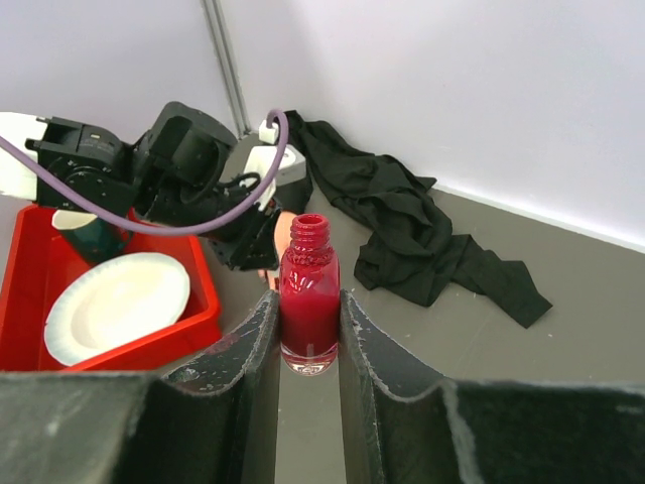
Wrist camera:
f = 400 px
Q1. Please report the distance between the lens and pixel (591, 122).
A1. 57.9cm

Q2. Please report the distance between the lens and the open polish bottle at pixel (309, 273).
A2. 12.2cm

Q3. Please report the distance between the lens and pixel (435, 176).
A3. 80.4cm

